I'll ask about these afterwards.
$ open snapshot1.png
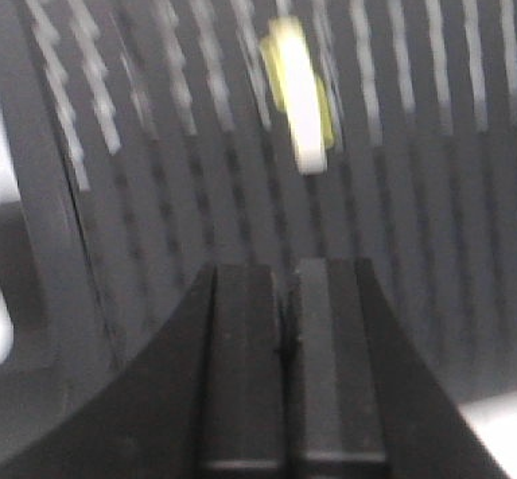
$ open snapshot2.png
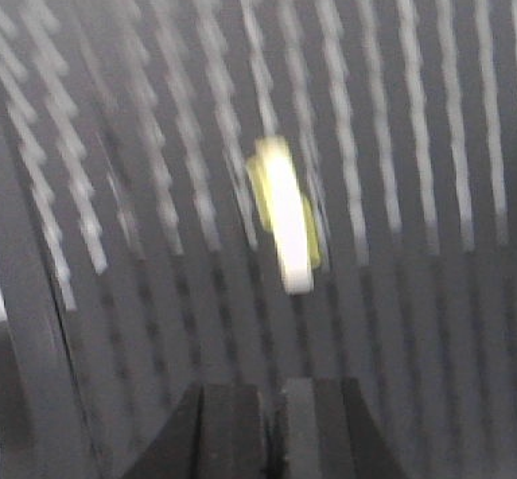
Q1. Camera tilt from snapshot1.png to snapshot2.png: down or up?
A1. up

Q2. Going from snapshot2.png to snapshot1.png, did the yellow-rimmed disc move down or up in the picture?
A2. up

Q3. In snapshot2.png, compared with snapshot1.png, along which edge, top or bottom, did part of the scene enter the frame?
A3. top

